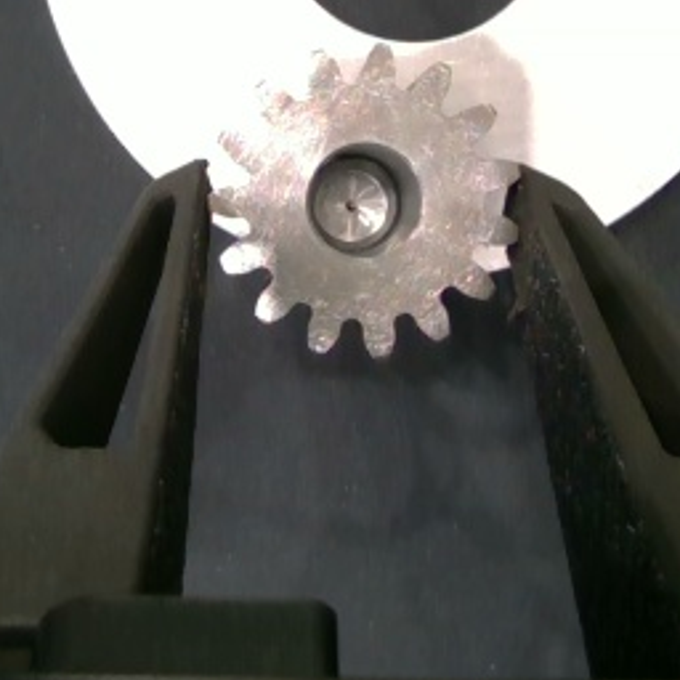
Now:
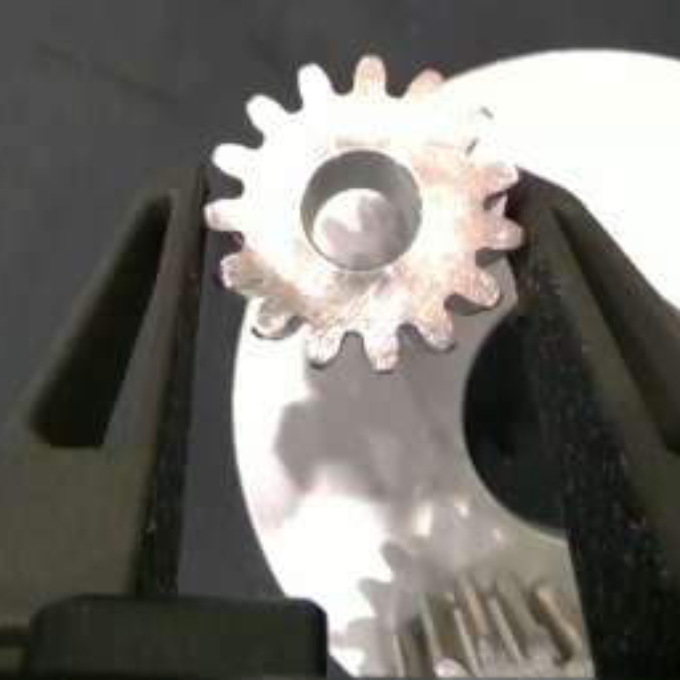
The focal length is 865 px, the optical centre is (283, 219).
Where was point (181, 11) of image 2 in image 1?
out of view
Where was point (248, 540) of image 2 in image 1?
[81, 102]
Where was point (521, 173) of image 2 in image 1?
on the gripper
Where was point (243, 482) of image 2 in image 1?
[59, 30]
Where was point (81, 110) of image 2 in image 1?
out of view
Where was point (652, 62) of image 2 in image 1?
out of view
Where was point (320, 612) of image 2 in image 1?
on the gripper
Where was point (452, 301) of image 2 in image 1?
on the gripper
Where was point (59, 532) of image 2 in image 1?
on the gripper
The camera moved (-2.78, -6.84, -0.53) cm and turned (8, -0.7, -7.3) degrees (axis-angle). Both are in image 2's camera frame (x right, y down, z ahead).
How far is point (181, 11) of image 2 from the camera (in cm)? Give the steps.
In image 1: out of view, so can't triangulate
Depth by eye ~ 17.7 cm
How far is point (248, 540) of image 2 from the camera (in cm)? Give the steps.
In image 1: (81, 102)
Lens distortion: small
Without the rotation = (81, 102) rotated by (-8, 0.7, 7.3) degrees = (103, 200)
Shift in y = 200 - 540 = -340 px
Pixels from centre = 200 - 219 = -19 px
Depth = (focal length * move down - pixels from centre * move ahead) / shift = (865 * (-6.84) - (-19) * (-0.53)) / (-340) = (-5916.6 - 10.07) / (-340) = -5926.67 / (-340) = 17.4 cm
